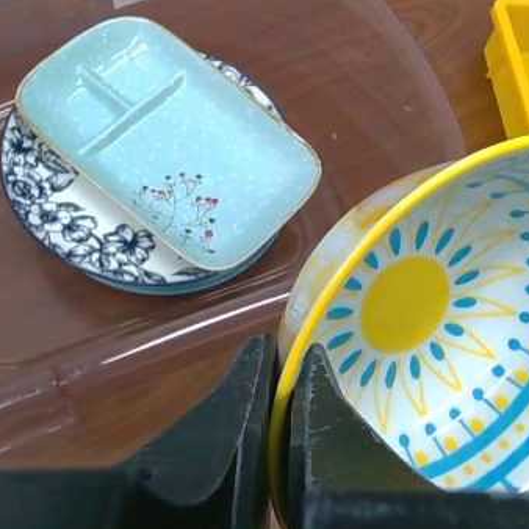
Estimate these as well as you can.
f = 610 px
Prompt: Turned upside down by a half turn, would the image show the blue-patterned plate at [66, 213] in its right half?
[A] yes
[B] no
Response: A

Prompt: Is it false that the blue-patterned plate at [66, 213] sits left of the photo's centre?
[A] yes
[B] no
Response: B

